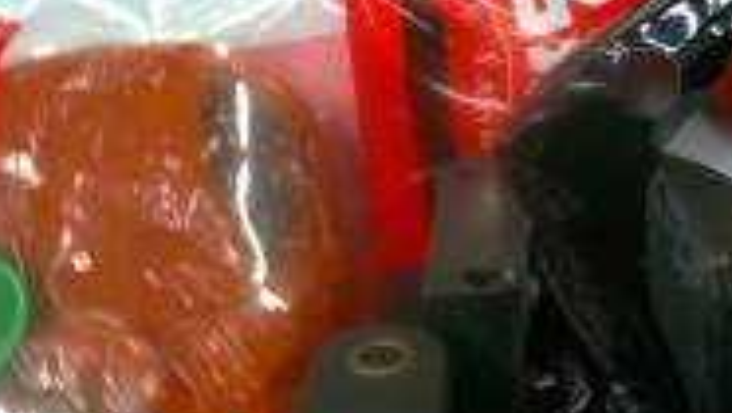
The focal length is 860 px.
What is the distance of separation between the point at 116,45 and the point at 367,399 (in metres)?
0.076

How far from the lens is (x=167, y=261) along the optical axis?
0.103 metres

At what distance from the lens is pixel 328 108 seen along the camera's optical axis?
110 mm

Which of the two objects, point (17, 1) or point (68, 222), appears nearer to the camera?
point (68, 222)

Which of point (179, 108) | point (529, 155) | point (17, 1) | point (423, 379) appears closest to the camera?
point (423, 379)

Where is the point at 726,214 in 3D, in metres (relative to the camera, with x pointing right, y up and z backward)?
(0.034, -0.001, -0.076)

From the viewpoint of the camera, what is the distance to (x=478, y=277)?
0.073 m

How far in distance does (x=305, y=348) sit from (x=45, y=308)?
0.098 feet

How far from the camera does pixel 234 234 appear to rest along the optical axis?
0.103 metres

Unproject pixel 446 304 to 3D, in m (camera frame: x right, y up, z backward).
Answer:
(0.007, -0.008, -0.071)

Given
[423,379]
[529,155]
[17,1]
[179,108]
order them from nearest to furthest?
[423,379]
[529,155]
[179,108]
[17,1]

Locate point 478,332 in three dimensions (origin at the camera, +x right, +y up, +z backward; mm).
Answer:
(10, -11, -71)

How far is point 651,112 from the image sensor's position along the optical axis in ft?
0.277

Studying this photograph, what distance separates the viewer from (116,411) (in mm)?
98

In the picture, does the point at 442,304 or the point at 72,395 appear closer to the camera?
the point at 442,304

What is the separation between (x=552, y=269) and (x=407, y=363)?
0.076ft

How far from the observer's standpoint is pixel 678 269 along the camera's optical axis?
7.7 centimetres

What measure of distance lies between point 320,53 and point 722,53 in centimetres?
5.3

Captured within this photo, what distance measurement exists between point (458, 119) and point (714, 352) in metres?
0.050

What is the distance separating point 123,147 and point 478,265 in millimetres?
55

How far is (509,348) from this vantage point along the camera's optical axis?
0.071m

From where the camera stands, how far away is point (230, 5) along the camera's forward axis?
140 millimetres

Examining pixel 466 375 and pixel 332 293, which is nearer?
pixel 466 375
